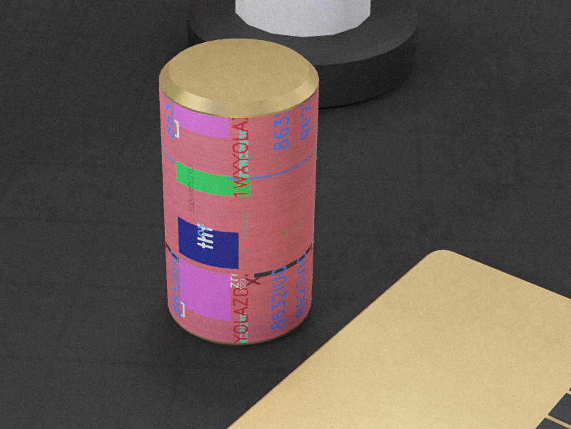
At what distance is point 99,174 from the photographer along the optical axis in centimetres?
70.1

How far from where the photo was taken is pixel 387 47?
763 millimetres

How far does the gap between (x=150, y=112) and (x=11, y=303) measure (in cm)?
19.2

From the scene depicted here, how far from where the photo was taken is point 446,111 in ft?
2.52

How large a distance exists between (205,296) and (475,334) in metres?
0.12

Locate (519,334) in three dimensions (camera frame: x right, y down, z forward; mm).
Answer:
(102, 52, 571)

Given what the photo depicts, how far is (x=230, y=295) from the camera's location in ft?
1.84

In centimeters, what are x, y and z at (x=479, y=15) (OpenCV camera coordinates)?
(13.1, -13.4, 88.2)

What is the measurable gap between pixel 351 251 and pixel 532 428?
0.509 feet

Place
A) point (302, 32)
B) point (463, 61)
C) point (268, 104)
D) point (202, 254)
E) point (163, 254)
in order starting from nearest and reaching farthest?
point (268, 104) < point (202, 254) < point (163, 254) < point (302, 32) < point (463, 61)

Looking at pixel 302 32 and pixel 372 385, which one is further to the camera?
pixel 302 32

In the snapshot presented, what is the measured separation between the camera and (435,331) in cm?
57.1

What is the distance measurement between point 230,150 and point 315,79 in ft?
0.16

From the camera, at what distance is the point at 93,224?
65.9 centimetres

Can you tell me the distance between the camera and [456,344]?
1.849ft

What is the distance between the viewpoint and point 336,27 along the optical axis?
30.29 inches

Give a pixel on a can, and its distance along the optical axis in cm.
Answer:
(239, 188), 53.0 cm

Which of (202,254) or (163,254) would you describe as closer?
(202,254)
